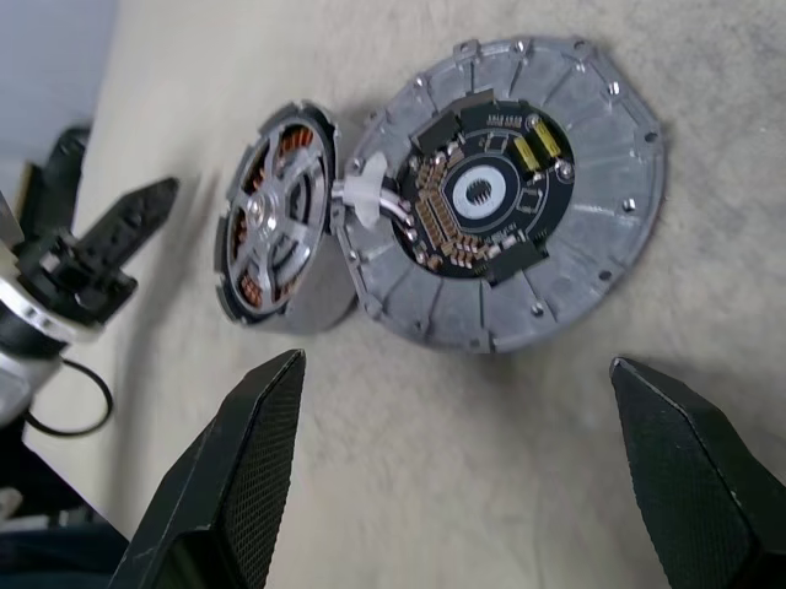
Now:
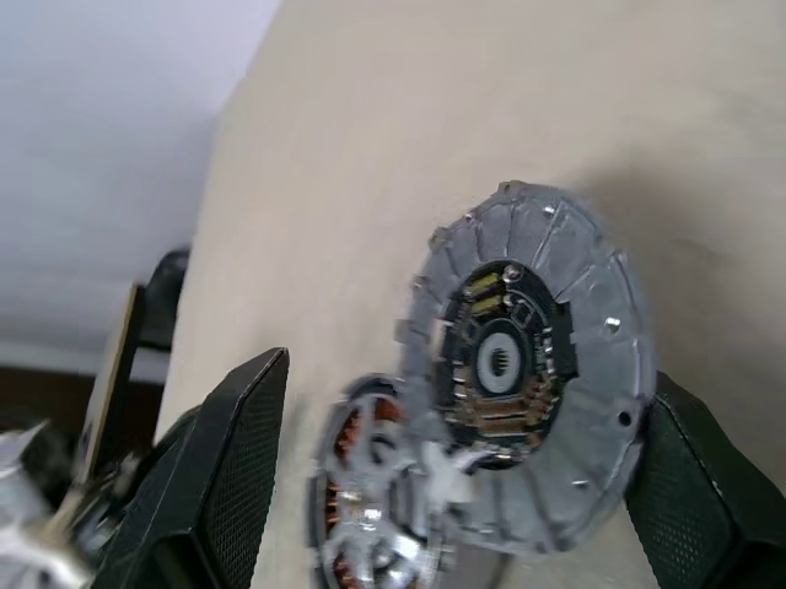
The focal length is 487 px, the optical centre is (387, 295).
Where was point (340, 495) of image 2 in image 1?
[247, 209]
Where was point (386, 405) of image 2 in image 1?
[296, 127]
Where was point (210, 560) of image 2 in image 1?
on the gripper
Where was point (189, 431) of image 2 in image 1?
on the gripper
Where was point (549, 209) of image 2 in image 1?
moved
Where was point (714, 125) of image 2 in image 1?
out of view
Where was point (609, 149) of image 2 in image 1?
out of view
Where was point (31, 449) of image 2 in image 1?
out of view
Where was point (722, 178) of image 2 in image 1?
out of view
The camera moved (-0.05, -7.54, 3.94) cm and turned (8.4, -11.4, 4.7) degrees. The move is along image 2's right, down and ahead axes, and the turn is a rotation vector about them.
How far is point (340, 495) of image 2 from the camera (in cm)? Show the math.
Same point in image 1: (247, 209)
Lens distortion: small
Corrected for the turn = (247, 209) rotated by (-8.4, 11.4, -4.7) degrees = (345, 290)
Shift in y = 290 - 495 = -205 px
Pixels from centre = 290 - 295 = -5 px
Depth = (focal length * move down - pixels from centre * move ahead) / shift = (487 * (-7.54) - (-5) * 3.94) / (-205) = (-3671.98 - (-19.7)) / (-205) = -3652.28 / (-205) = 17.8 cm
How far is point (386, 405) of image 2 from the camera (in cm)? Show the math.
Same point in image 1: (296, 127)
Lens distortion: small
Corrected for the turn = (296, 127) rotated by (-8.4, 11.4, -4.7) degrees = (386, 210)
Shift in y = 210 - 405 = -195 px
Pixels from centre = 210 - 295 = -85 px
Depth = (focal length * move down - pixels from centre * move ahead) / shift = (487 * (-7.54) - (-85) * 3.94) / (-195) = (-3671.98 - (-334.9)) / (-195) = -3337.08 / (-195) = 17.1 cm
